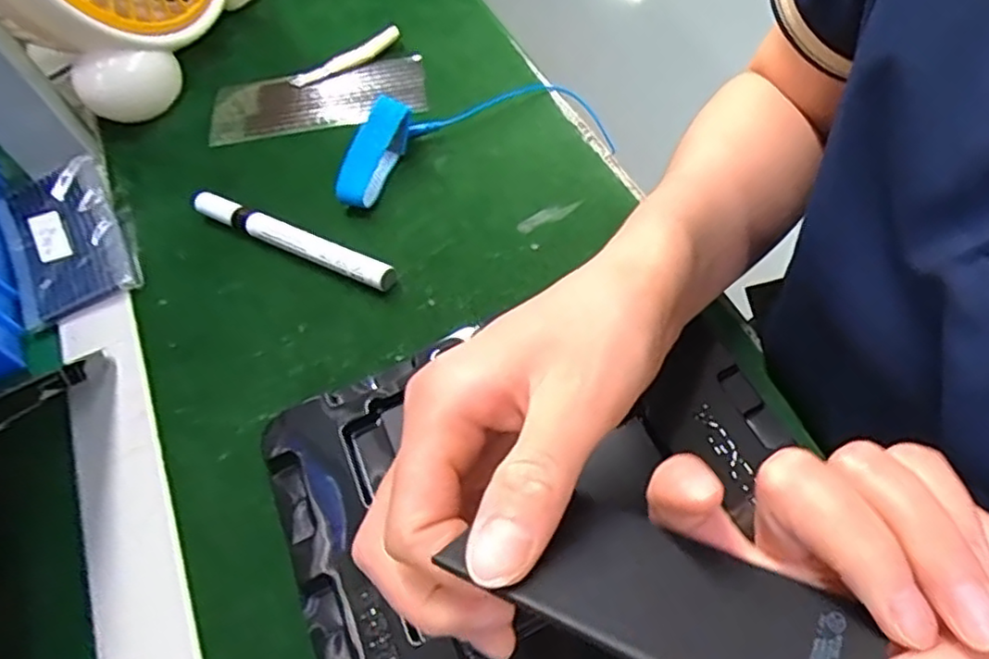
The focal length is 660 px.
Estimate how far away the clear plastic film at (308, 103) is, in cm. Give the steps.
Opposite edges: (210, 119), (424, 82)
Real size parallel to the image plane ~ 15.6 cm
Apparent size = sqrt((424 - 210)**2 + (119 - 82)**2) = 217 px
Distance from the camera = focal length * real size / apparent size = 660 * 15.6 / 217 = 47.4 cm
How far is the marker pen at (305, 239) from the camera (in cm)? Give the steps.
Opposite edges: (193, 199), (396, 282)
Real size parallel to the image plane ~ 13.0 cm
Apparent size = sqrt((396 - 193)**2 + (282 - 199)**2) = 219 px
Distance from the camera = focal length * real size / apparent size = 660 * 13.0 / 219 = 39.2 cm
